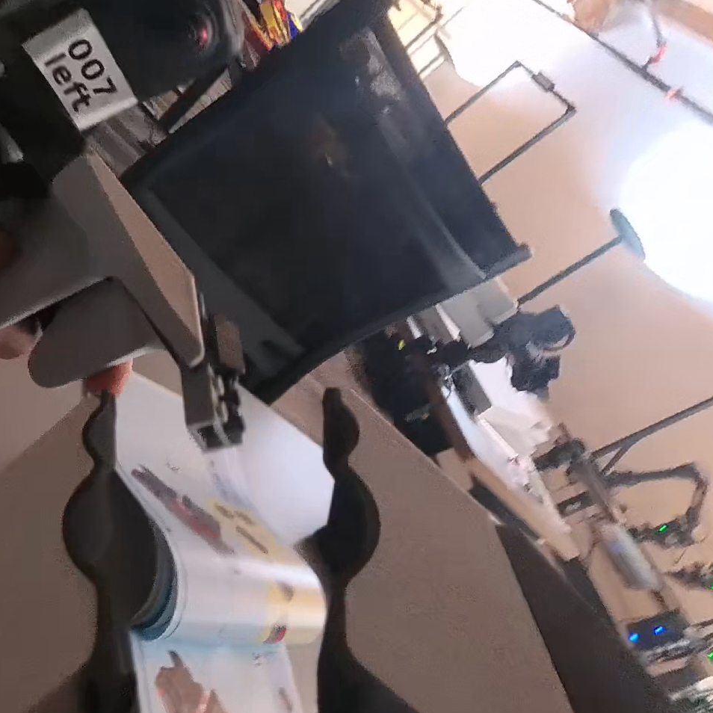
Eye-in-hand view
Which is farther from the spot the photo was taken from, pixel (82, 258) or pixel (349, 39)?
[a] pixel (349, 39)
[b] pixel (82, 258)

a

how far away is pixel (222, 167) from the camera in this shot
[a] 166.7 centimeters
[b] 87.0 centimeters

b

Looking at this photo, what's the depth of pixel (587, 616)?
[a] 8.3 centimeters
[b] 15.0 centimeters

a

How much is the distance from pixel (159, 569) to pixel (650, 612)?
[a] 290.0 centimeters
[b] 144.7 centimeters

a

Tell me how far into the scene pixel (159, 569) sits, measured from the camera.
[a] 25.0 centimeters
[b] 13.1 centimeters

a

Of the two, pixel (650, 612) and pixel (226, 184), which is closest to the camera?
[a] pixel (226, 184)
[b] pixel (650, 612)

a

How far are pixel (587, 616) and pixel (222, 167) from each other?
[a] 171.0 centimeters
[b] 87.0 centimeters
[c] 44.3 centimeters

b

